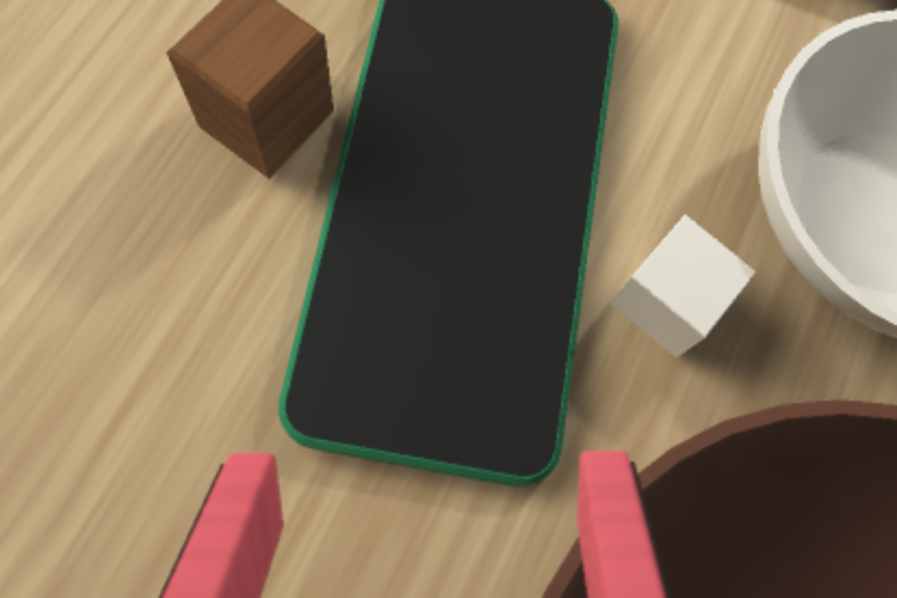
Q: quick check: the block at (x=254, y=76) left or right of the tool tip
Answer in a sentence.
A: With the gripper as reference, the block at (x=254, y=76) sits to the left.
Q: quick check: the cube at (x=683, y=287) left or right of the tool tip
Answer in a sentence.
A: With the gripper as reference, the cube at (x=683, y=287) sits to the right.
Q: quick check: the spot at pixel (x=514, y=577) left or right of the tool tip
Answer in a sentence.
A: With the gripper as reference, the spot at pixel (x=514, y=577) sits to the right.
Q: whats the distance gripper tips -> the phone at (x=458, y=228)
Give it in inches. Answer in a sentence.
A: Measured at the fingertips, my distance to the phone at (x=458, y=228) is 4.1 inches.
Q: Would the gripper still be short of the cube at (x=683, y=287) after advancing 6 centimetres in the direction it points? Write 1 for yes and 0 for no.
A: 1
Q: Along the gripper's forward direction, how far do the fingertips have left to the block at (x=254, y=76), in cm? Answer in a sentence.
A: The remaining forward travel before the fingers are even with the block at (x=254, y=76) is 9.1 centimetres.
